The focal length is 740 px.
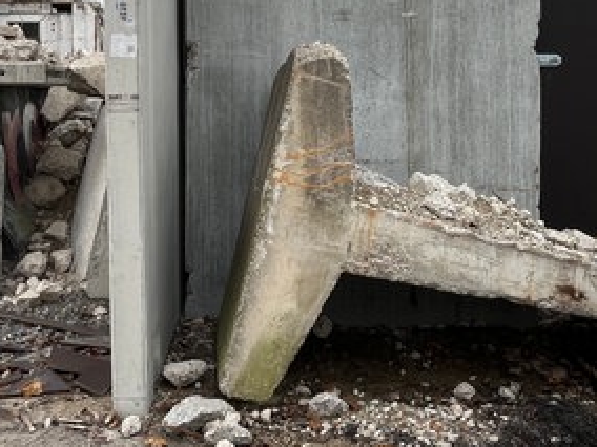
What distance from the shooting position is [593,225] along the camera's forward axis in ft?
17.7

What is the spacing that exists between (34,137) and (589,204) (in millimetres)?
4622

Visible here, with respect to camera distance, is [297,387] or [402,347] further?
[402,347]

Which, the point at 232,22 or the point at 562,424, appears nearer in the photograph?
the point at 562,424

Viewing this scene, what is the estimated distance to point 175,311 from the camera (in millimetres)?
4730

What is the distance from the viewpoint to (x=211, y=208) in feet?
16.4

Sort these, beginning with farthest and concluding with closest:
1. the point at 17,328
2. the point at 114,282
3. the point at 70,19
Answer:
the point at 70,19 > the point at 17,328 > the point at 114,282

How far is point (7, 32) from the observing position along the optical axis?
8.10m

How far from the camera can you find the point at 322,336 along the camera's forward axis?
188 inches

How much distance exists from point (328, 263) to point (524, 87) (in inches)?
93.9

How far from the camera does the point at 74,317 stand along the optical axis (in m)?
4.82

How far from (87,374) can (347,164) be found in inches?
72.5

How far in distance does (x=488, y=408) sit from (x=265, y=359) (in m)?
1.15

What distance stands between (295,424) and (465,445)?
75 centimetres

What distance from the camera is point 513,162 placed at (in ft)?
16.8

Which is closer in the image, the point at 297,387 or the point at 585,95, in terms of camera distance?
the point at 297,387

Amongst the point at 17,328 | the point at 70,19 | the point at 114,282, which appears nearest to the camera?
the point at 114,282

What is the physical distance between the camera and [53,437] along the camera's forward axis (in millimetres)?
3367

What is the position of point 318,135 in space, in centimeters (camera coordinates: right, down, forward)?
(8, -40, 329)

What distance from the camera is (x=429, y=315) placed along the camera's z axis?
5.14 metres

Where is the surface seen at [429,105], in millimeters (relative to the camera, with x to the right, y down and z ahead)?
(866, -804, 4982)

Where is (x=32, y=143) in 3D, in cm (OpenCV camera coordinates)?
(-242, -73, 646)

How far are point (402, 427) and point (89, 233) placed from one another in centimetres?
283
